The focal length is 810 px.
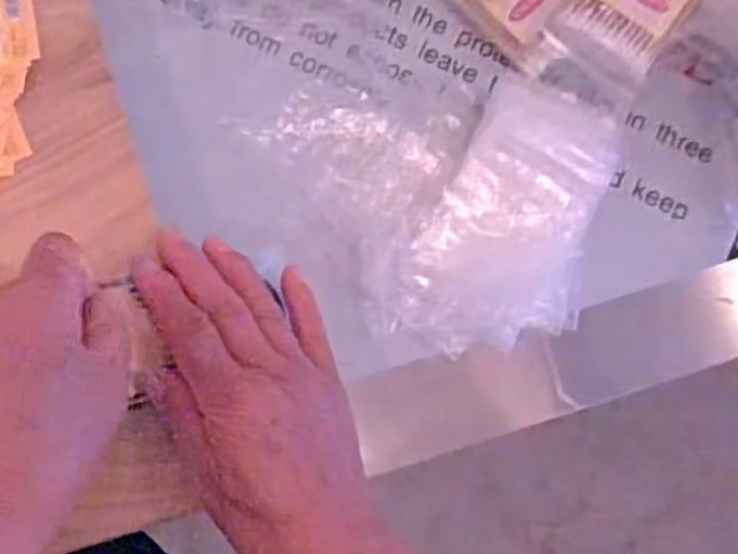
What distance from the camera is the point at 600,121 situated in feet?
1.59

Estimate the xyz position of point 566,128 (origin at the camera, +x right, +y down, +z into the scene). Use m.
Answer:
(0.098, -0.076, 0.469)

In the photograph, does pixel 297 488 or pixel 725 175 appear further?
pixel 725 175

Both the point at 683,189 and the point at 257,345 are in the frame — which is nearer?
the point at 257,345

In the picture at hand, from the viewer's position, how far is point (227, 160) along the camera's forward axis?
0.45 m

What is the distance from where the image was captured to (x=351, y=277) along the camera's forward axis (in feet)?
1.45

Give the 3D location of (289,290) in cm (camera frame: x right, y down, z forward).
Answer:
(-4.0, 0.7, 39.4)

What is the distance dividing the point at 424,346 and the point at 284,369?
11.4 centimetres

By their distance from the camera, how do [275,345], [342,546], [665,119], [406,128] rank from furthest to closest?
[665,119] > [406,128] > [275,345] > [342,546]

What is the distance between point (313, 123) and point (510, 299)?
143 millimetres

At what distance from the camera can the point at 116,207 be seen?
1.226 ft

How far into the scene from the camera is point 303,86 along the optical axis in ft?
1.53

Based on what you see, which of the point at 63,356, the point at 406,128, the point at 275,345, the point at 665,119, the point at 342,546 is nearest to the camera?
the point at 63,356

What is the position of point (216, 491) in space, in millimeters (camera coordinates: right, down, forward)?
(-63, 88, 322)

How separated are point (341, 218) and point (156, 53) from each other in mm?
138

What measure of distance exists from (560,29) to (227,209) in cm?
20.6

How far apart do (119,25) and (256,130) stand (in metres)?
0.10

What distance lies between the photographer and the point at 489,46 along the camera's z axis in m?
0.49

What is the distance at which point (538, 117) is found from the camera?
0.47 meters

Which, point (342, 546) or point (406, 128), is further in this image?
point (406, 128)

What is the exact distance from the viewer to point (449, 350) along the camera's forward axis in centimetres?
44.2

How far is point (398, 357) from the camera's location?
1.445 feet

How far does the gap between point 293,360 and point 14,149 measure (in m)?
0.17
